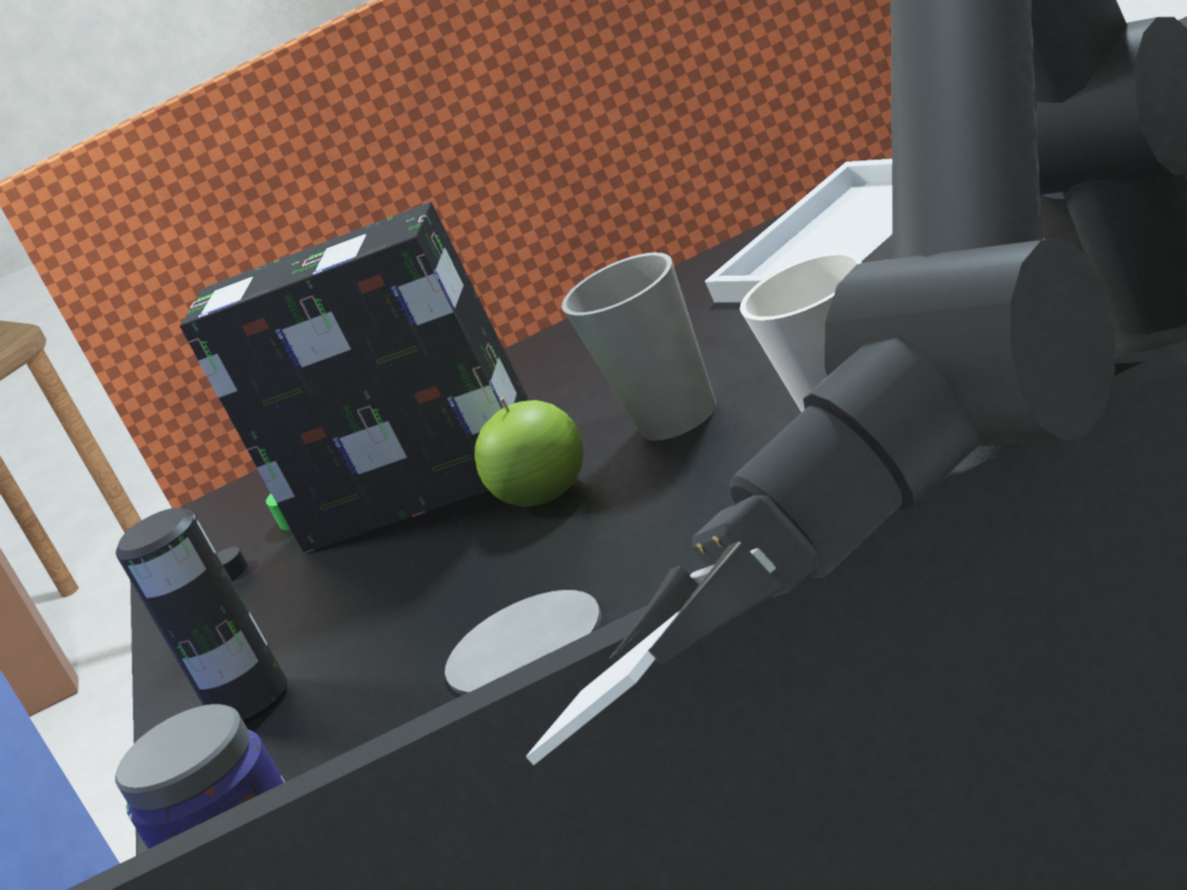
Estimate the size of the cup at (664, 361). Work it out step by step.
Physical size ≈ 12.2 cm
Opposite edges: (606, 267), (702, 422)
Size in the image = √((702 - 606)² + (422 - 267)²) = 182 px
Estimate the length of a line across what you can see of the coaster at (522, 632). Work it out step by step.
Physical size ≈ 9.7 cm
Opposite edges: (445, 670), (593, 598)
Size in the image = √((593 - 445)² + (670 - 598)²) = 165 px
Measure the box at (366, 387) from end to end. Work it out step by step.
Physical size ≈ 19.7 cm
Opposite edges: (299, 251), (427, 511)
Size in the image = √((427 - 299)² + (511 - 251)²) = 290 px
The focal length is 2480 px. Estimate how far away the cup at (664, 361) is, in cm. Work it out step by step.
Distance = focal length × physical size / size in the image = 2480 × 12.2 / 182 = 166.2 cm
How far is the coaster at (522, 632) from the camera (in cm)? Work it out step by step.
Distance = focal length × physical size / size in the image = 2480 × 9.7 / 165 = 145.8 cm
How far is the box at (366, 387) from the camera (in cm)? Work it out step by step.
Distance = focal length × physical size / size in the image = 2480 × 19.7 / 290 = 168.5 cm
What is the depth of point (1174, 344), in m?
1.372
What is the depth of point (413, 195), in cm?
216.3
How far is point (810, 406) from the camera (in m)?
1.068
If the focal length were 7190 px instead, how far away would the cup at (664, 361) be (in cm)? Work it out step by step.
Distance = focal length × physical size / size in the image = 7190 × 12.2 / 182 = 482.0 cm
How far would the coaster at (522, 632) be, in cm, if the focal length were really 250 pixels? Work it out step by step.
Distance = focal length × physical size / size in the image = 250 × 9.7 / 165 = 14.7 cm
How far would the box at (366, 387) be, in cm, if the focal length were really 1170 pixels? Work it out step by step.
Distance = focal length × physical size / size in the image = 1170 × 19.7 / 290 = 79.5 cm
